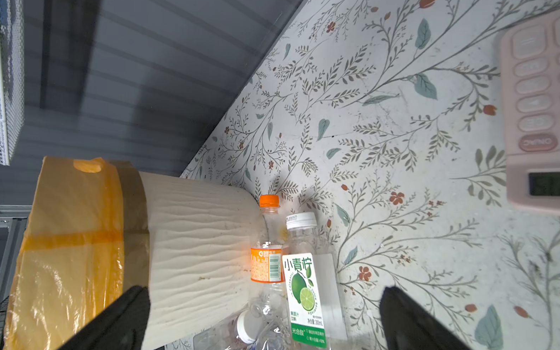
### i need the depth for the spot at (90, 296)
~223 millimetres

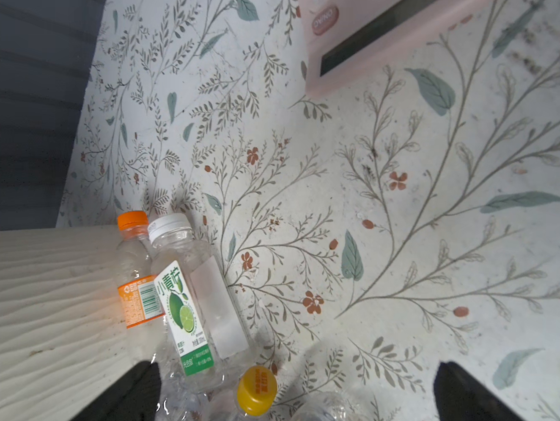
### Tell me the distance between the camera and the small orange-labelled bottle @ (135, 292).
~297 millimetres

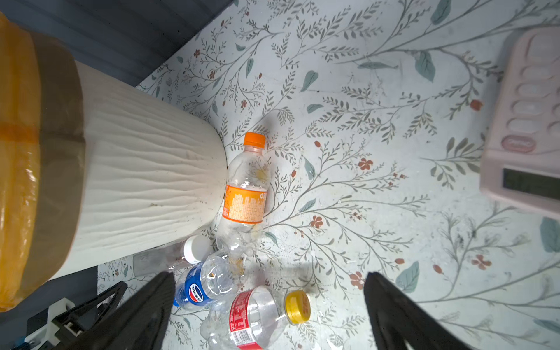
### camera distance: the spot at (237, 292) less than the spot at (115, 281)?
yes

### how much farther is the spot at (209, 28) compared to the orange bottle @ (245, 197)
~147 millimetres

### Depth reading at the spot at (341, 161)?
~246 millimetres

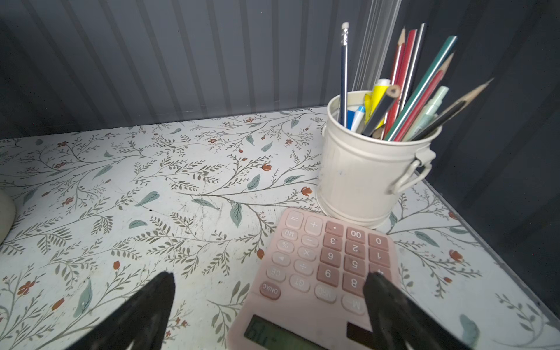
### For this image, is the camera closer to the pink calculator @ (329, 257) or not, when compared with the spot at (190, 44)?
yes

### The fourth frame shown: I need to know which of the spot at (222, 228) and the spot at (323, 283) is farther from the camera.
the spot at (222, 228)

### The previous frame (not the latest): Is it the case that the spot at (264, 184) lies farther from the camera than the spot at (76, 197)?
yes

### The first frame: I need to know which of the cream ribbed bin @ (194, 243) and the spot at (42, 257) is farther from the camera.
the cream ribbed bin @ (194, 243)

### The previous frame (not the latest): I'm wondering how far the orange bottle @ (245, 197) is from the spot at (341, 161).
~130 millimetres

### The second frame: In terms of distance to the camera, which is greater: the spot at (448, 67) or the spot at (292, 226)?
the spot at (292, 226)

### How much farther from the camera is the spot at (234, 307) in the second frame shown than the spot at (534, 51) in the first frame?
90 millimetres

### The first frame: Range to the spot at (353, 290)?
~296 millimetres

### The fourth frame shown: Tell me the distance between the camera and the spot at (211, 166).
~319 millimetres

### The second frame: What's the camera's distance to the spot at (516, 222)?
~138 millimetres

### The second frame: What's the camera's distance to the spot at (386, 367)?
~189 millimetres

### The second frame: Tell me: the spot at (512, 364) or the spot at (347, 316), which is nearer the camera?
the spot at (512, 364)

